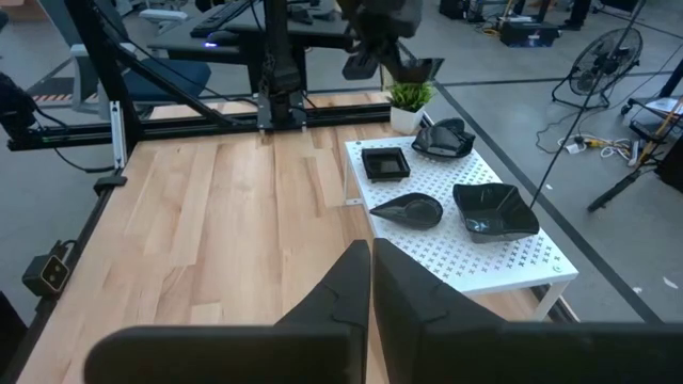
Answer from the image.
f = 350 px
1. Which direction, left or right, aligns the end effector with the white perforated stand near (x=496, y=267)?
right
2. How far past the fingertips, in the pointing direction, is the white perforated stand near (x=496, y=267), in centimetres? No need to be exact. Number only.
25
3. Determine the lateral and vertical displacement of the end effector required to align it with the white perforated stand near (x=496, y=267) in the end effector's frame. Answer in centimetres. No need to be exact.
right by 17, down by 17
